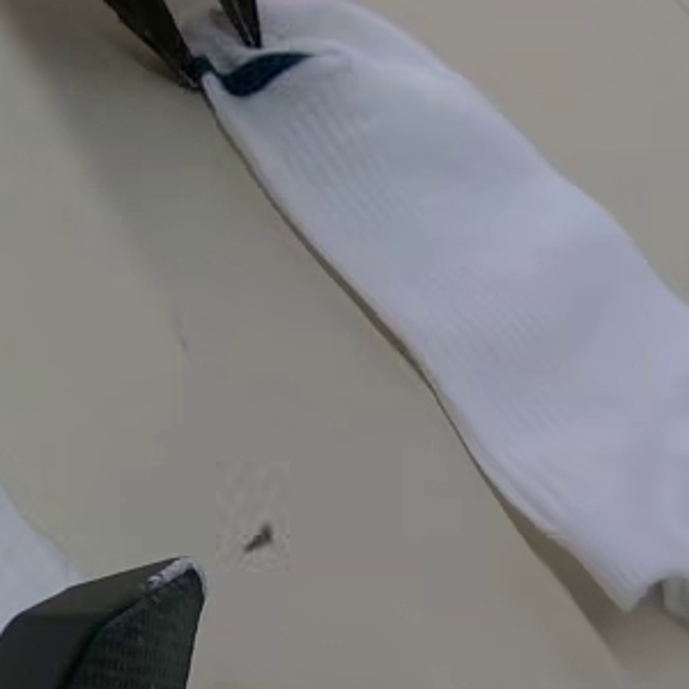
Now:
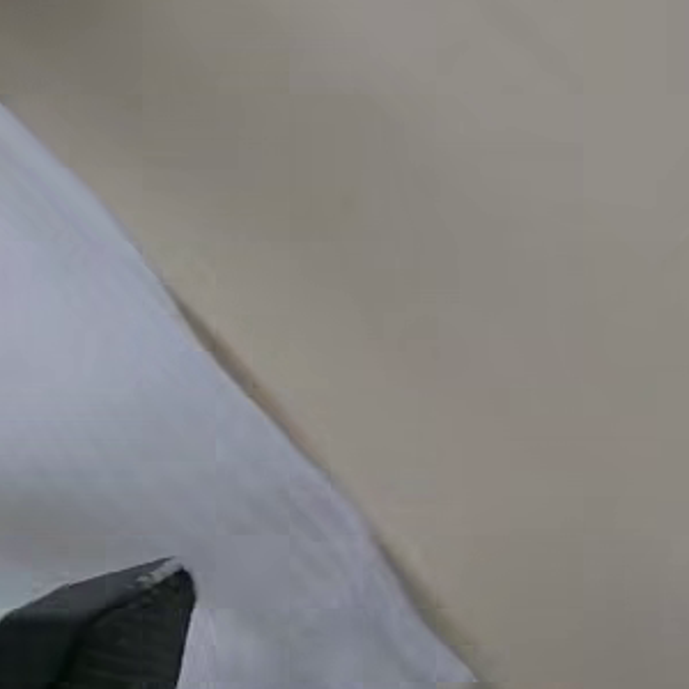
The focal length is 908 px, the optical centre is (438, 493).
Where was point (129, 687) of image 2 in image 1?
on the gripper
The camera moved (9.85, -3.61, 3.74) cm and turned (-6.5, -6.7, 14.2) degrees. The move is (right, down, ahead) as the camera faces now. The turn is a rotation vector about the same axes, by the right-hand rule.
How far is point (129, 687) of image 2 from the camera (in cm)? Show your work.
Same point in image 1: it moves with the camera, so can't triangulate
Depth ~ 8.3 cm
